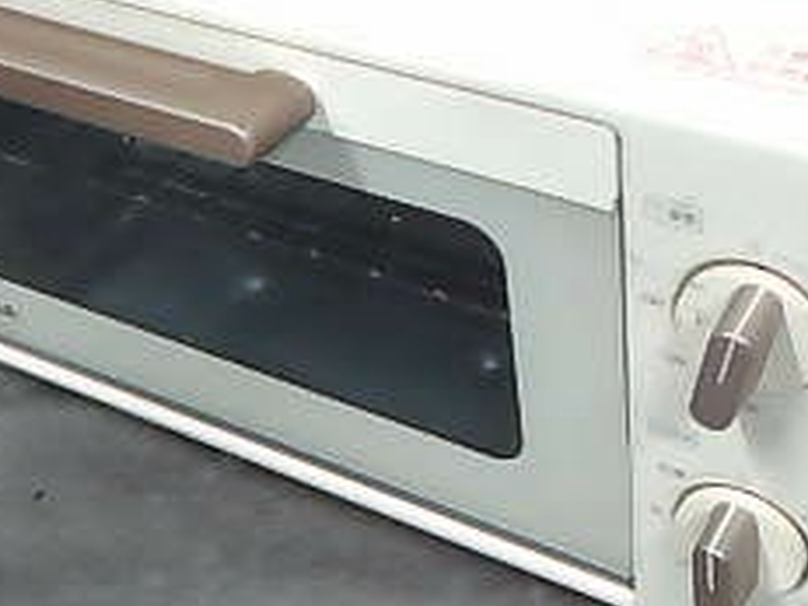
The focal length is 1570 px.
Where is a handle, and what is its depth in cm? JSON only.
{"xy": [194, 106], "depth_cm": 38.0}
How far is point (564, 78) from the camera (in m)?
0.34
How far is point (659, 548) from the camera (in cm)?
43.1
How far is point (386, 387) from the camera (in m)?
0.47
